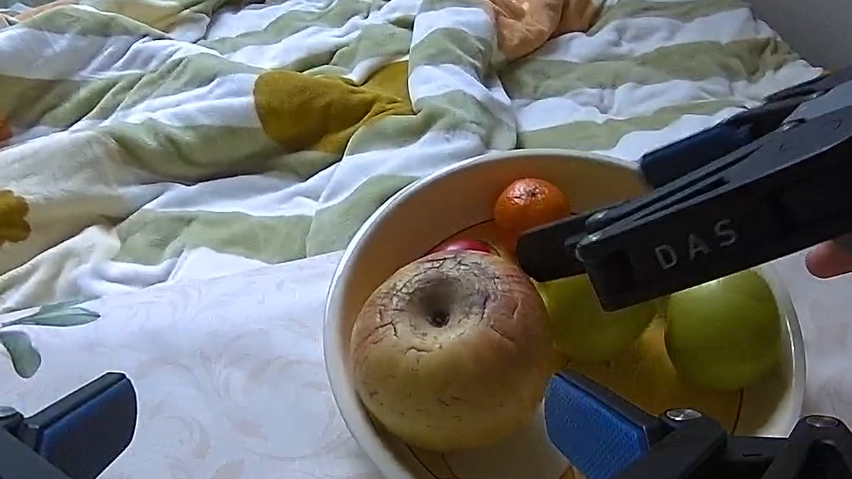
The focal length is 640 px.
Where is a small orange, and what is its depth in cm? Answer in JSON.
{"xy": [527, 204], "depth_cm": 27.5}
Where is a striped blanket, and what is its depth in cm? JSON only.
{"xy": [213, 104], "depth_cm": 65.3}
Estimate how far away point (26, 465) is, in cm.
7.7
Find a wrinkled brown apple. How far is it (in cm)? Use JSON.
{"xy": [451, 354], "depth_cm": 18.9}
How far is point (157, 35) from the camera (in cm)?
78.6
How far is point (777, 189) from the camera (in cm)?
12.1
